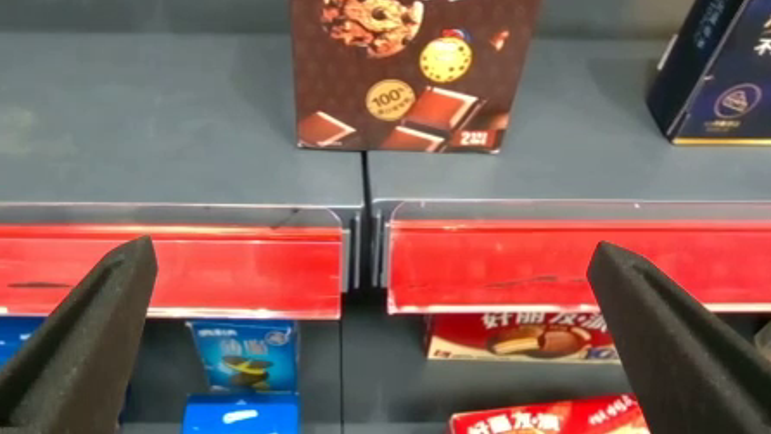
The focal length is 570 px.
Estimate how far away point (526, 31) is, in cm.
19.6
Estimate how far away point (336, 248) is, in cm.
21.8
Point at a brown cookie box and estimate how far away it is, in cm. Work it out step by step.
Location: (410, 51)
Opposite edges: (293, 58), (524, 58)
Size in the image = 524 - 293 = 231 px
Actual size ≈ 8.4 cm
Depth = focal length × actual size / size in the image = 570 × 8.4 / 231 = 20.7 cm
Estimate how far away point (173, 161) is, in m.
0.241
